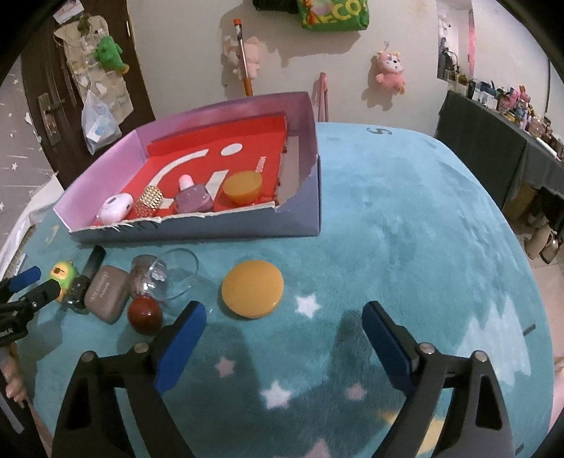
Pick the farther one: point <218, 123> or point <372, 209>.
Point <218, 123>.
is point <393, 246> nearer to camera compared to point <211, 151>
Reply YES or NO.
YES.
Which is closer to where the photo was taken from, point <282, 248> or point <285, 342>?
Point <285, 342>.
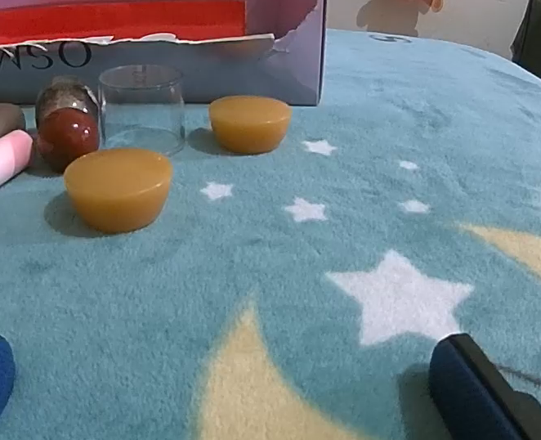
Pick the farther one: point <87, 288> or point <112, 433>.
Point <87, 288>.
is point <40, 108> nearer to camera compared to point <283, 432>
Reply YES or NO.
NO.
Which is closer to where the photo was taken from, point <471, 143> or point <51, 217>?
Point <51, 217>.
